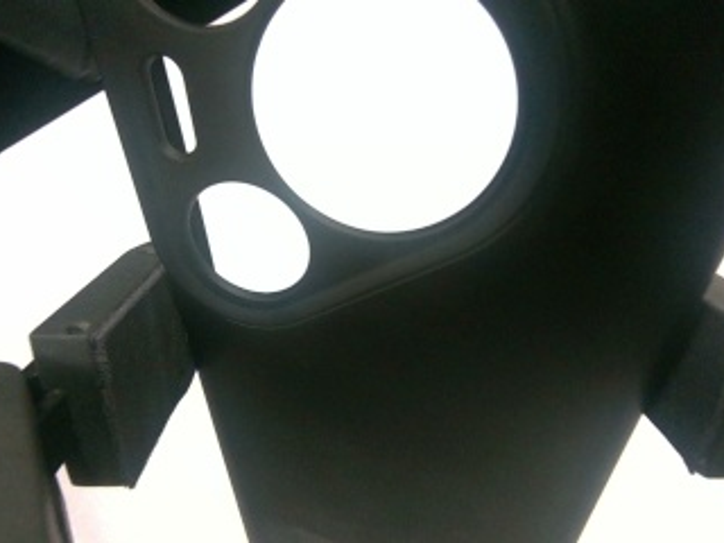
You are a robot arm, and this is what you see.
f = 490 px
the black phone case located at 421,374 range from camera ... 7.6 cm
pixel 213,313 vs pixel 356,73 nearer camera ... pixel 213,313
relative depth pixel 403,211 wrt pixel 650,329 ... 19.0 cm
